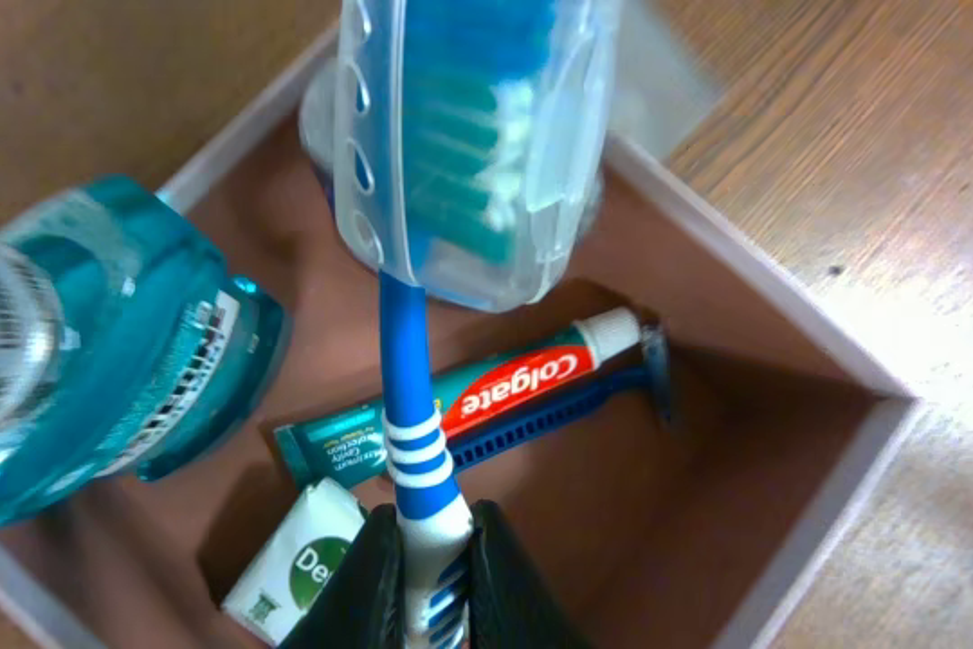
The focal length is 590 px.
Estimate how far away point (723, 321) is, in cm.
19.9
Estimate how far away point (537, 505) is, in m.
0.237
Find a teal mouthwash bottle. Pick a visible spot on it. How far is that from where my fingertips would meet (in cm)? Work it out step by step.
Where the fingertips would meet: pixel (436, 533), depth ≈ 9.5 cm
Teal mouthwash bottle: pixel (72, 350), depth ≈ 10.3 cm
Ahead = object depth - fingertip depth = 10.3 - 9.5 = 0.8 cm
Right of the fingertips ≈ -6.5 cm
Down from the fingertips ≈ -2.9 cm
Straight-line distance = sqrt(ahead^2 + right^2 + down^2) = sqrt(0.8^2 + (-6.5)^2 + (-2.9)^2) = 7.2 cm
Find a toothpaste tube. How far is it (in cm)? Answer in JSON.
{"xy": [334, 444], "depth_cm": 22.7}
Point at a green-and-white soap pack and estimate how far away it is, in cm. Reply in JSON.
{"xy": [292, 566], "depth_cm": 19.8}
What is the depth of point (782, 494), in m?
0.176
